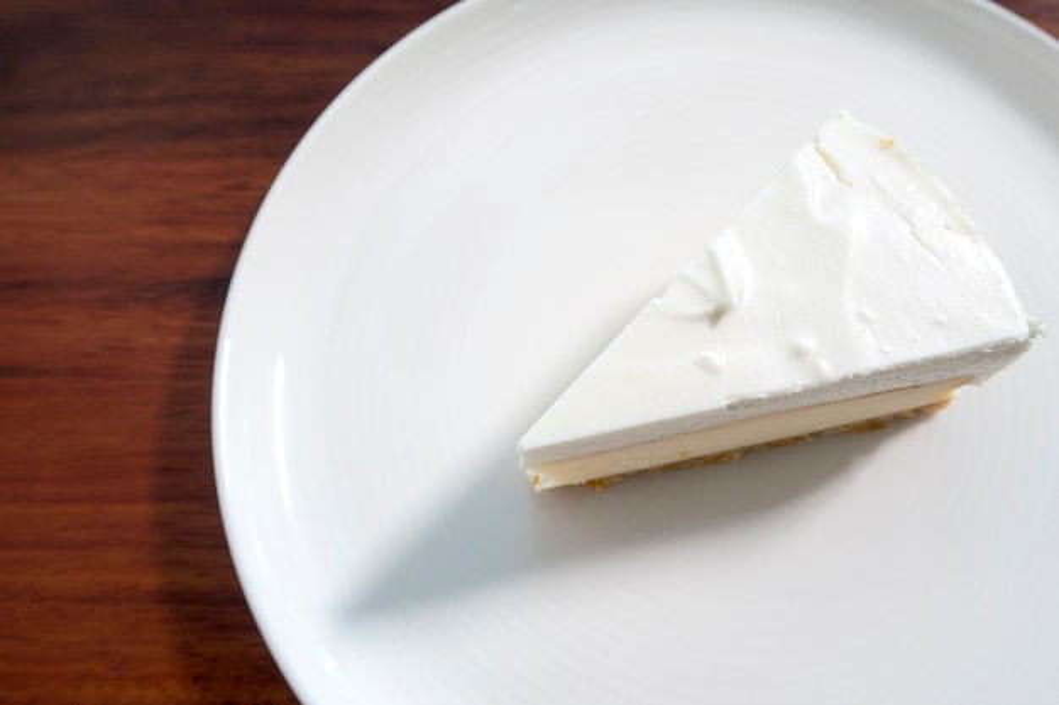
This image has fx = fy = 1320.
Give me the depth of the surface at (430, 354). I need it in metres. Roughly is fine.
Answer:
0.29 m
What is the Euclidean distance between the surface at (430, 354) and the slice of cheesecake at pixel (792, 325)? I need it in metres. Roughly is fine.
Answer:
0.08 m
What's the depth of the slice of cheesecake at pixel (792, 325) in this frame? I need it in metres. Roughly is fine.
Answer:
0.27 m
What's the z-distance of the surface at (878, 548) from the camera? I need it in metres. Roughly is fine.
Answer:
0.28 m
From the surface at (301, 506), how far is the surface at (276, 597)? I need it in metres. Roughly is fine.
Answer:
0.02 m
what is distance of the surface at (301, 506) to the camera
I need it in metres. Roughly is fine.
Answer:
0.28 m
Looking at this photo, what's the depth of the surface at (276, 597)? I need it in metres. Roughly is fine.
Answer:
0.27 m
